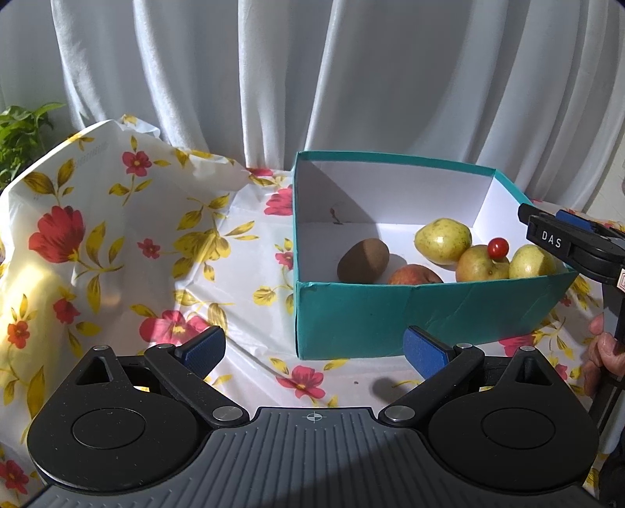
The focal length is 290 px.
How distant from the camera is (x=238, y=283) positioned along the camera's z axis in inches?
12.67

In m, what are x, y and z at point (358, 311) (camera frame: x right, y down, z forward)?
(0.033, 0.038, 0.203)

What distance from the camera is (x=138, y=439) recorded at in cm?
4.6

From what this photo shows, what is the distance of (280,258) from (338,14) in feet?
1.109

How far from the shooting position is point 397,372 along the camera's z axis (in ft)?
0.820

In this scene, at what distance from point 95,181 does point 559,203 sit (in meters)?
0.946

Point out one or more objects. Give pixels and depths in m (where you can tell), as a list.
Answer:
- green plant [20, 137]
- red apple [415, 274]: 0.263 m
- teal box [391, 317]: 0.209 m
- white curtain [313, 78]: 0.387 m
- small red cherry tomato [499, 247]: 0.269 m
- brown kiwi [363, 261]: 0.303 m

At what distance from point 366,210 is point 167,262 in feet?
0.882

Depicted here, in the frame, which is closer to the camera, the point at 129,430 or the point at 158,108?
the point at 129,430

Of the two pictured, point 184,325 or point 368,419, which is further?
point 184,325

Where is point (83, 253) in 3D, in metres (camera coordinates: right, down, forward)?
(-0.264, -0.004, 0.260)

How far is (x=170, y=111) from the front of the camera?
0.391m

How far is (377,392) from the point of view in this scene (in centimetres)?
23.6

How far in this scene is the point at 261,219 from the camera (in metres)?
0.405

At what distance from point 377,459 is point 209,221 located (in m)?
0.387

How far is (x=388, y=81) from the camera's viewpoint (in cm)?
38.9

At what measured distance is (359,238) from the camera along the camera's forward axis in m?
0.383

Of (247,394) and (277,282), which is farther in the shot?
(277,282)
